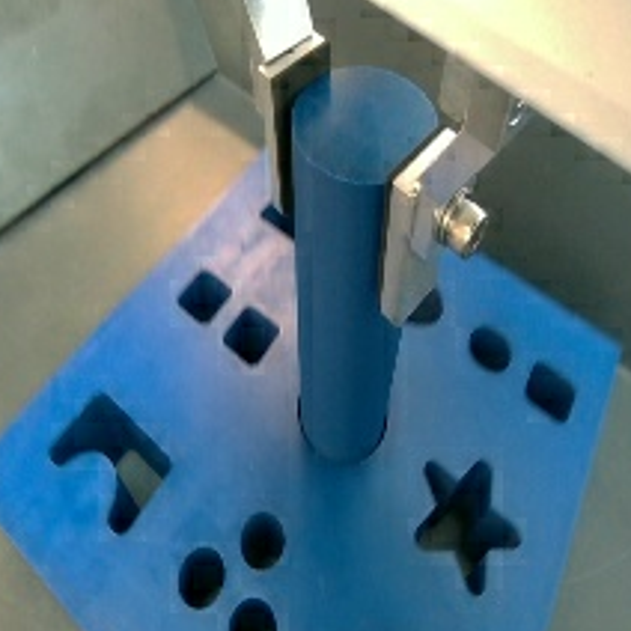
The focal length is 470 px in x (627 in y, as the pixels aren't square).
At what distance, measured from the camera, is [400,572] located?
7.40 inches

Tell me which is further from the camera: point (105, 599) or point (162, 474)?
point (162, 474)

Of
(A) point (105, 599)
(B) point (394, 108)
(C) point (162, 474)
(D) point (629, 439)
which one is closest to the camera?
(B) point (394, 108)

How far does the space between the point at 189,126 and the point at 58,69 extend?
0.098 m

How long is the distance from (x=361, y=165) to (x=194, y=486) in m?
0.138

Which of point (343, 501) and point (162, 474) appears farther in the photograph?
point (162, 474)

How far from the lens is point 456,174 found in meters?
0.104

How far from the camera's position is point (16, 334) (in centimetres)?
29.5

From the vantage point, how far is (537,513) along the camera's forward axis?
0.657ft

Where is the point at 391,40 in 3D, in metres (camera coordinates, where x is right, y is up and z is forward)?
(0.052, 0.140, 0.315)

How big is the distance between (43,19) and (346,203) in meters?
0.344

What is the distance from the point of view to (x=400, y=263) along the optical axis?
11.9cm

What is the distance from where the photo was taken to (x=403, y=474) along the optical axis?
0.207 meters

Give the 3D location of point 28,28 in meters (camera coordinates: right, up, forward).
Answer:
(-0.209, 0.157, 0.343)

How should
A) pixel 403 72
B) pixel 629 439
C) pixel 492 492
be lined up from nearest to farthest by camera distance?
pixel 492 492, pixel 629 439, pixel 403 72

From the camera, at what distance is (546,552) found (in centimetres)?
19.3

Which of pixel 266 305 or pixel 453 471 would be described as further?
pixel 266 305

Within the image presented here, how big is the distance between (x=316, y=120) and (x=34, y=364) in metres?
0.245

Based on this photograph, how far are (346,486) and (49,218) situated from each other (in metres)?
0.270

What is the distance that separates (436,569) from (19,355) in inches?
10.23

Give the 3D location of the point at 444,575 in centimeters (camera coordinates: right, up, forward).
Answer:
(5.3, -8.1, 18.8)

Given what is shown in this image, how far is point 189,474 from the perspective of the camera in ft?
0.674

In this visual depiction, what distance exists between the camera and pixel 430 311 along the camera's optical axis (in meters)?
0.267
